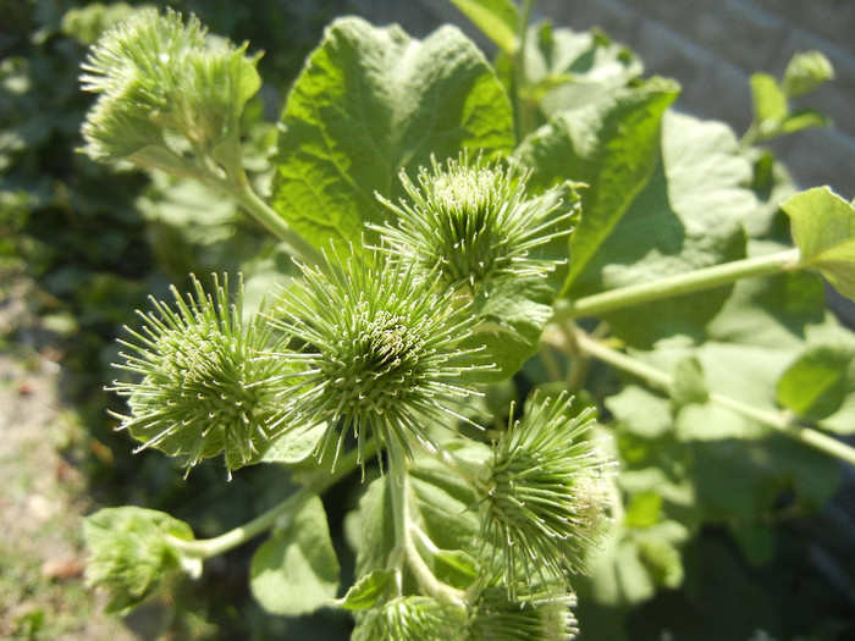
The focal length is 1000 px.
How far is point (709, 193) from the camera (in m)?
0.22
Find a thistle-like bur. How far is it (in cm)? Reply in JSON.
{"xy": [376, 354], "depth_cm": 15.6}
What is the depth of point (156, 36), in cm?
17.8
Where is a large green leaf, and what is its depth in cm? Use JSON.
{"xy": [380, 122], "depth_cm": 19.6}
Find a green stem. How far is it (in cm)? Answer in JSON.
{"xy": [678, 285], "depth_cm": 18.9}
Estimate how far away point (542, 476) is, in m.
0.17
